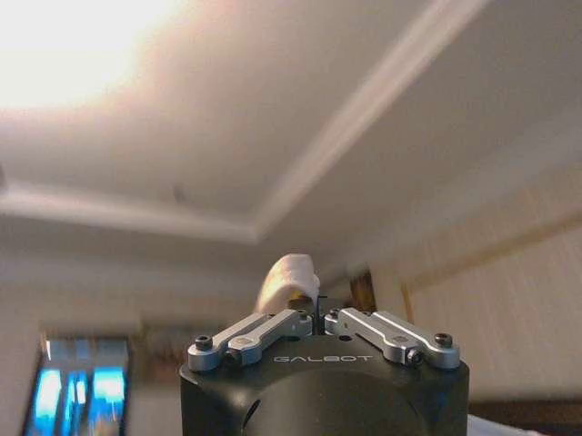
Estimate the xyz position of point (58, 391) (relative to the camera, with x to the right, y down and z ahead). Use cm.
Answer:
(-163.2, 118.0, 248.7)

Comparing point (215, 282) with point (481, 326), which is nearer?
point (481, 326)

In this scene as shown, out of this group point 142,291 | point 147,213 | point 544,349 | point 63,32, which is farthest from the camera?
point 142,291

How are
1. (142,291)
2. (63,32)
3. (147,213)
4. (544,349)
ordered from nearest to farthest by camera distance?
(63,32) < (544,349) < (147,213) < (142,291)

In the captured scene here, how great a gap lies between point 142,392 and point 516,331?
2.574 m

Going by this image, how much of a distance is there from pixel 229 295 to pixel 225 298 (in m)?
0.041

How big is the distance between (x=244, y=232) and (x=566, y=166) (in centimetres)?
202.3

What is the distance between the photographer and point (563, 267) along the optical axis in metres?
1.771

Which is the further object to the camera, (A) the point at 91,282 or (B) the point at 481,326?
(A) the point at 91,282

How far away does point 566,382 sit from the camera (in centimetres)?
166.9

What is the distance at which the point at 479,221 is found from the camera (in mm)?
2179

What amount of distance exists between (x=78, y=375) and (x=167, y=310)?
2.514 ft

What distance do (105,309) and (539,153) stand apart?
313.8 cm

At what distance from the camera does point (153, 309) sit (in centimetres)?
297.2

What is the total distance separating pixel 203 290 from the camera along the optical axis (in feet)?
10.684

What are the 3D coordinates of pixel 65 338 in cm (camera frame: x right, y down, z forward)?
(-165.9, 85.1, 261.1)

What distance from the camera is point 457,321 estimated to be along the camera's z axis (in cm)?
219.1

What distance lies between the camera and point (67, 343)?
2.607m

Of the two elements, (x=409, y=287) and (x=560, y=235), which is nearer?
(x=560, y=235)

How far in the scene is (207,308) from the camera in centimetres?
323.9

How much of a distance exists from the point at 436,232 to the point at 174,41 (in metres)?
1.950

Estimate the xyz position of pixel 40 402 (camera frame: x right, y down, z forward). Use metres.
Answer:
(-1.704, 1.223, 2.411)

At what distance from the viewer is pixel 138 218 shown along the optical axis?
236.9 centimetres
